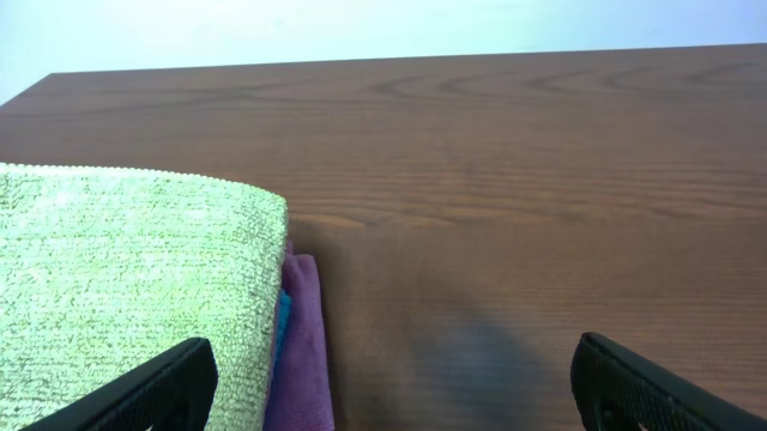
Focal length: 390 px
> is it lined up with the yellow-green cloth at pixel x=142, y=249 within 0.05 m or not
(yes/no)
no
